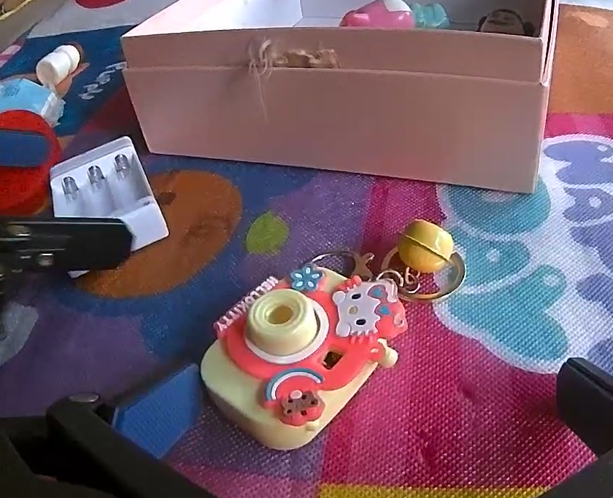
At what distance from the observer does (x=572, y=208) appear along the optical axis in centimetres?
19.7

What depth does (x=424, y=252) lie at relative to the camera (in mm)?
176

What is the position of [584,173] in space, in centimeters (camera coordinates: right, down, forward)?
(11.9, -3.2, 21.1)

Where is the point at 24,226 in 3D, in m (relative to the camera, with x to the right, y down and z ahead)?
(-0.090, -0.007, 0.157)

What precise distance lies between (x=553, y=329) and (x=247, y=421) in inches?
3.85

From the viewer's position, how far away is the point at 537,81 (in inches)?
6.86

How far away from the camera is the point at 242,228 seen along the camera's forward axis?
224 millimetres

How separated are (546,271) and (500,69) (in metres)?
0.074

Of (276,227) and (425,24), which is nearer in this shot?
(276,227)

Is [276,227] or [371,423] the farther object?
[276,227]

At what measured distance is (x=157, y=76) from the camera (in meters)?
0.244

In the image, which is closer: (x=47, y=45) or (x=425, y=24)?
(x=425, y=24)

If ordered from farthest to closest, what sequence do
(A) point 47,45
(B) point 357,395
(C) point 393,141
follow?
(A) point 47,45
(C) point 393,141
(B) point 357,395

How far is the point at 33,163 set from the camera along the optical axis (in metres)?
0.251

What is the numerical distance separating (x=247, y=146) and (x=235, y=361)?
0.421 ft

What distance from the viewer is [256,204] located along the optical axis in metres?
0.235

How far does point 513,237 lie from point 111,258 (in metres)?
0.147

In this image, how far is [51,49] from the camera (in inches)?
18.58

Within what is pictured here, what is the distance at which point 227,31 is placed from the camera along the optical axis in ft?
0.701

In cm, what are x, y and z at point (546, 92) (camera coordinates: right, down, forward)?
(8.5, -5.7, 17.6)

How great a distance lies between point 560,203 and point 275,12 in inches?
9.95

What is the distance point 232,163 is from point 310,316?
0.134 m

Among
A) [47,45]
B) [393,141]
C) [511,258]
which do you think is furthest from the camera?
[47,45]
